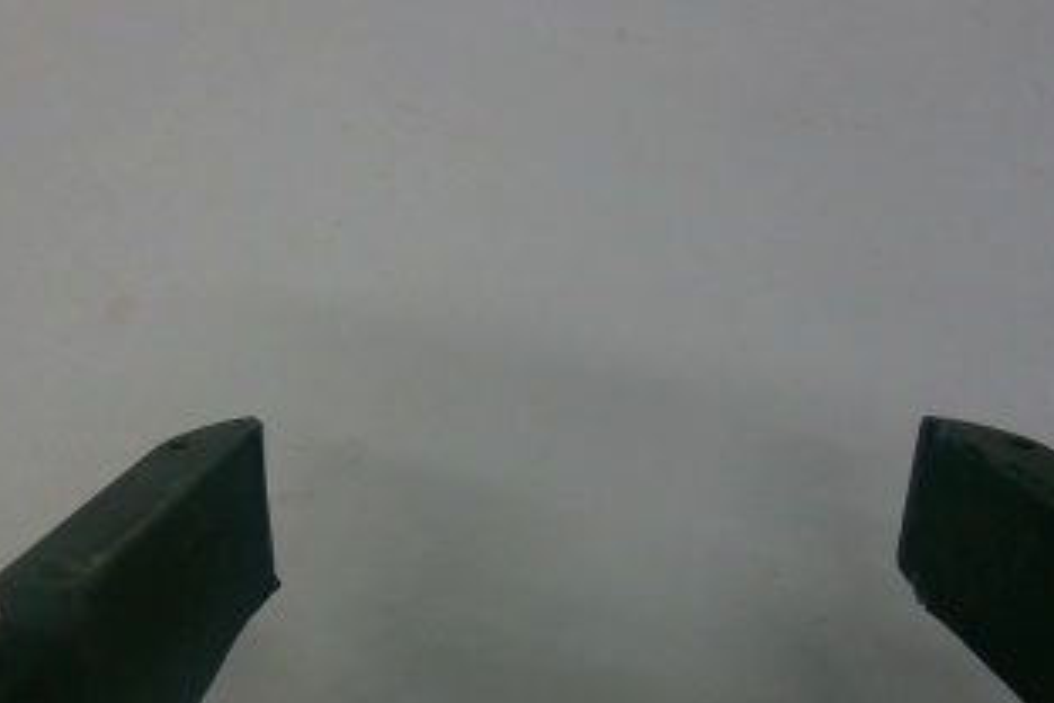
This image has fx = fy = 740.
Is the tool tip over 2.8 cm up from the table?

No

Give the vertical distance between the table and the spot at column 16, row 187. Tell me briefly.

It's 0.0 cm up.

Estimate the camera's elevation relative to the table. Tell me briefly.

It's 11.6 cm up.

